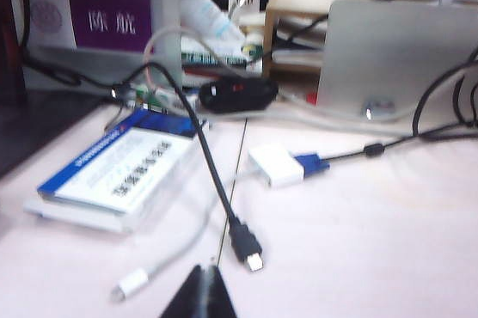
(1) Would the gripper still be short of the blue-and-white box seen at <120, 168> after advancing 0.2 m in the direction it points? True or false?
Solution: true
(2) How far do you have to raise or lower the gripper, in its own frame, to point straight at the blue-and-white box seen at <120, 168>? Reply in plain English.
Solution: The up/down move of the end effector in its own frame that lines it up with the blue-and-white box seen at <120, 168> is 0.149 m down.
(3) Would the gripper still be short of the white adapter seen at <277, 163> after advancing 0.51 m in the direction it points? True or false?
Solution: false
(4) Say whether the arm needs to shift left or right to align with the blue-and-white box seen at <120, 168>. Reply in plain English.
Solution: From the hand's current position, the blue-and-white box seen at <120, 168> is to the left.
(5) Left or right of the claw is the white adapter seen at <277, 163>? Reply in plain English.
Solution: With the gripper as reference, the white adapter seen at <277, 163> sits to the right.
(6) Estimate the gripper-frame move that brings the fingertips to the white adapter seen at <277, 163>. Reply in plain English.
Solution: Using the gripper's own axes, the move from the fingertips to the white adapter seen at <277, 163> is 0.043 m right, 0.163 m down and 0.283 m forward.
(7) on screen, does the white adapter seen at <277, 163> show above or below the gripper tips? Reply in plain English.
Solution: In the photo, the white adapter seen at <277, 163> is above the gripper tips.
